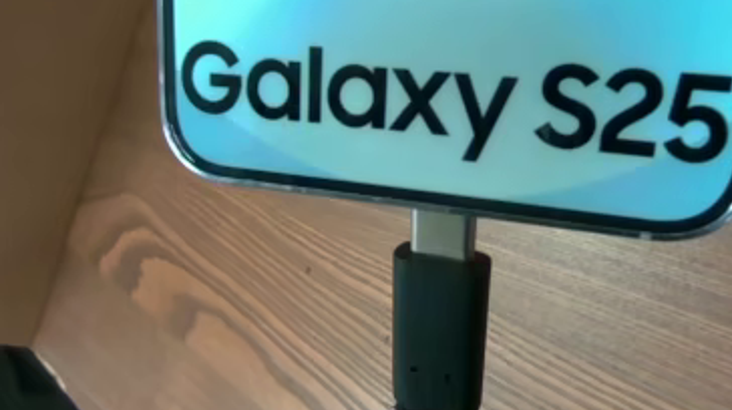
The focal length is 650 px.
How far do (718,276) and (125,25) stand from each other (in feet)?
2.48

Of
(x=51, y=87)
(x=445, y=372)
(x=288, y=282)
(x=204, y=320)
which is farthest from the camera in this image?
(x=51, y=87)

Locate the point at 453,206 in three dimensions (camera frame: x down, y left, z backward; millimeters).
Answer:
(0, -10, -72)

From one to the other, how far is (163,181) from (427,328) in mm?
673

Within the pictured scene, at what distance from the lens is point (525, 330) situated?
0.38 meters

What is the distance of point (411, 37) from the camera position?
0.07 metres

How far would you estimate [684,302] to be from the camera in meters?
0.32

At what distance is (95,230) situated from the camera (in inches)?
32.11

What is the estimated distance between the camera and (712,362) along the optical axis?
0.988 feet

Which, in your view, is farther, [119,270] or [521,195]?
[119,270]

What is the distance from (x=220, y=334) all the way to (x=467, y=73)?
1.827 feet

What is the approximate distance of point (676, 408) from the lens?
308mm

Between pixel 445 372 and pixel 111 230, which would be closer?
pixel 445 372

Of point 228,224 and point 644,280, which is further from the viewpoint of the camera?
point 228,224

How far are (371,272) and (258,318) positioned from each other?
0.13m

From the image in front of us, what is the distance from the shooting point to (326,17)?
0.07m

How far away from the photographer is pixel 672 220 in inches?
2.50

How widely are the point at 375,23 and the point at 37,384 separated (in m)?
1.88

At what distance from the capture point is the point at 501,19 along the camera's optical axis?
0.215 feet

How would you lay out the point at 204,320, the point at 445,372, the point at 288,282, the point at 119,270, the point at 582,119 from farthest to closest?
1. the point at 119,270
2. the point at 204,320
3. the point at 288,282
4. the point at 445,372
5. the point at 582,119

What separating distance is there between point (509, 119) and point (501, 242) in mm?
344

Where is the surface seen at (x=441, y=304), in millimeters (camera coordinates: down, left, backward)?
(13, -10, -83)

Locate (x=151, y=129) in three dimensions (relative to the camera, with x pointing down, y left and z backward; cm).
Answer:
(-8.5, 23.9, -76.7)
